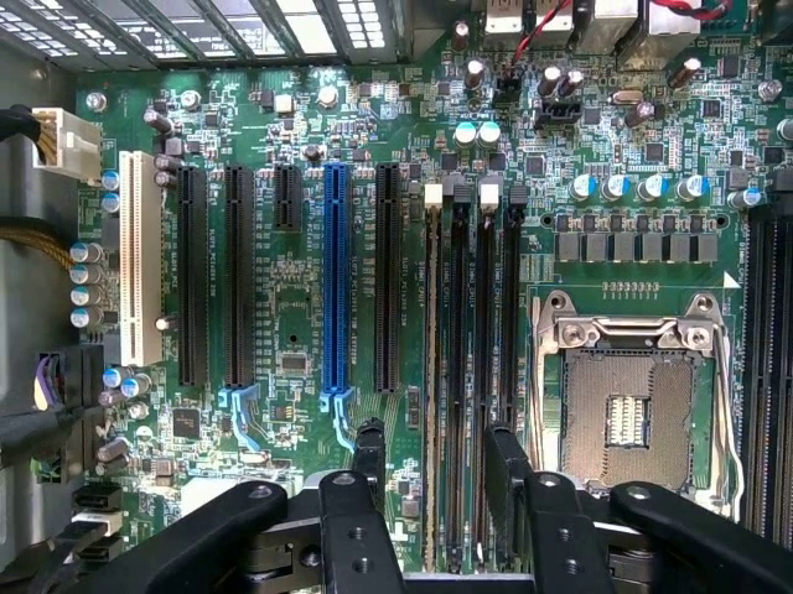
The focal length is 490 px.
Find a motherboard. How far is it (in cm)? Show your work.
Position in the image: (439, 246)
Opposite edges: (81, 295), (745, 292)
Apparent size = √((745 - 81)² + (295 - 292)²) = 664 px
Physical size ≈ 26.7 cm
Distance = focal length · physical size / apparent size = 490 · 26.7 / 664 = 19.7 cm
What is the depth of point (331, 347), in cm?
19.2
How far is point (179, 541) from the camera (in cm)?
8.8
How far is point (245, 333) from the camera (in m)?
0.200
